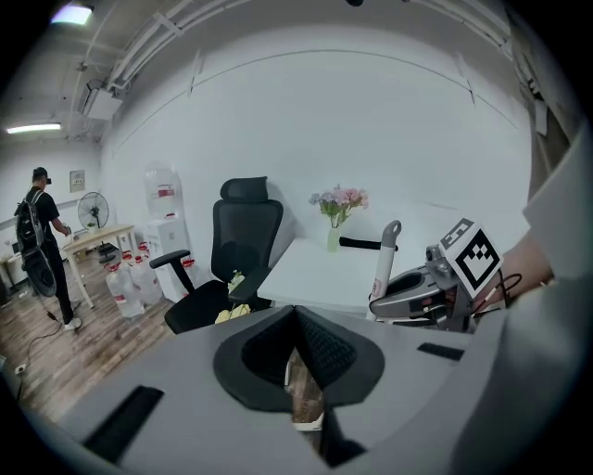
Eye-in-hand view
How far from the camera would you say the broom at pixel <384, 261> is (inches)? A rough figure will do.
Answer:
7 inches
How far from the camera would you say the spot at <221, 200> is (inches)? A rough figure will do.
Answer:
35 inches
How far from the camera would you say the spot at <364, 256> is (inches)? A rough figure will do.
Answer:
26 inches
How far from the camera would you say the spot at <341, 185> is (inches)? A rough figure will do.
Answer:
31 inches
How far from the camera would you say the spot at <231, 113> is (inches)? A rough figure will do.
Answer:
30 inches
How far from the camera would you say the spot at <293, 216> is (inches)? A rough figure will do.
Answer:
35 inches
